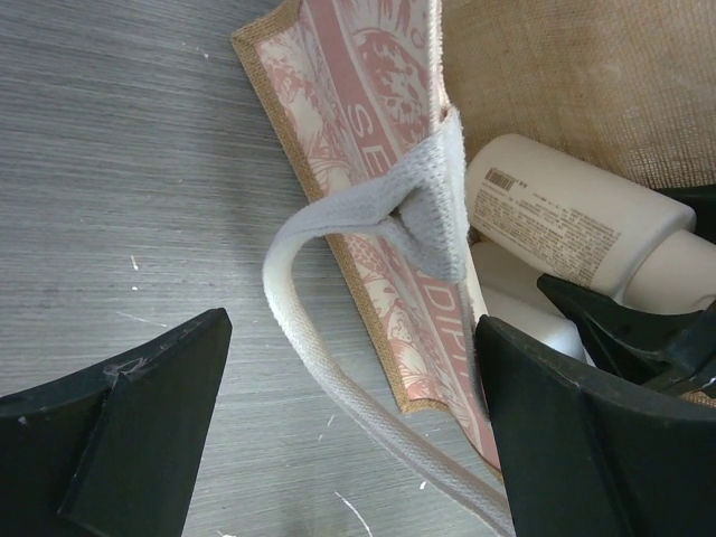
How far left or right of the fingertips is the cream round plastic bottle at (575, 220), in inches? 4.7 inches to the right
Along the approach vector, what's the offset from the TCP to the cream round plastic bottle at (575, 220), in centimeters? 9.0 centimeters
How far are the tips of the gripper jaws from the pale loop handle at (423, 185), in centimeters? 6.0 centimeters
